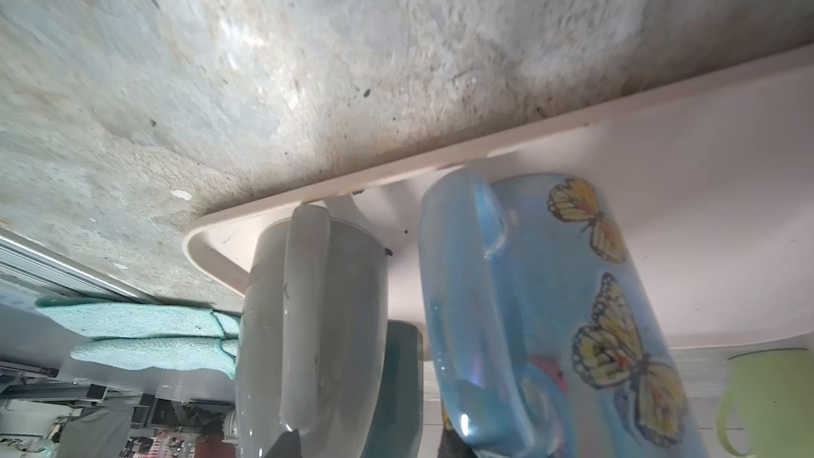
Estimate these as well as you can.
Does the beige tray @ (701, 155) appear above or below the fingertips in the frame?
above
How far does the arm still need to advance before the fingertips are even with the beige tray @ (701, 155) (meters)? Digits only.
0.054
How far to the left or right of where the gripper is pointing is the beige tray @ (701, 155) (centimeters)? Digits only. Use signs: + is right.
11.9
